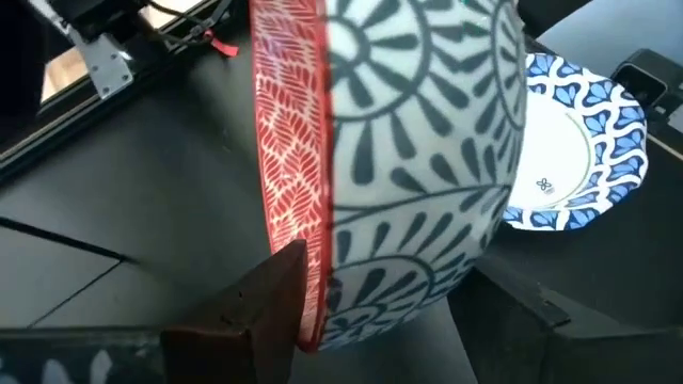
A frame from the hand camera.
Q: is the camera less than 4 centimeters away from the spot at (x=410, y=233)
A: No.
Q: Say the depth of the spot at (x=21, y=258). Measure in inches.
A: 15.7 inches.
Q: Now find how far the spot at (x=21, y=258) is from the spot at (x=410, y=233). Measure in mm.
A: 516 millimeters.
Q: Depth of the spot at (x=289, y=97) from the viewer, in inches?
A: 6.1 inches.
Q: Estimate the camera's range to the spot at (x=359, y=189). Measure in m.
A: 0.055 meters.
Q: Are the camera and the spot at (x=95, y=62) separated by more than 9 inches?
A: Yes.
